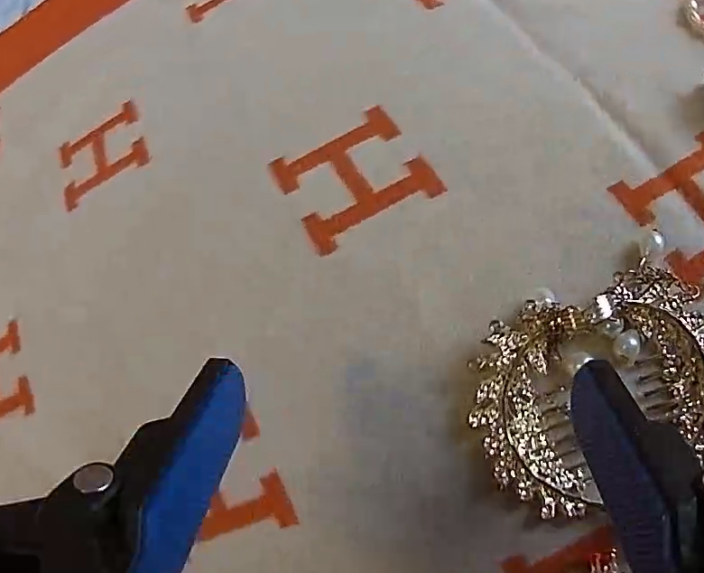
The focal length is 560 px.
1. Depth reading at the H-patterned blanket at [225, 247]? Tell me briefly.
About 188 mm from the camera.
2. Distance of the H-patterned blanket at [225, 247] relative to the point at [154, 35]? Tell me briefly.
137 mm
3. camera-to-point at [154, 35] minus camera-to-point at [117, 333]? Tell me briefly.
Just about 58 mm.
4. Find the real distance, not the image one, between the point at [117, 333] and the point at [126, 431]. Tell me briefly.
It comes to 36 mm.
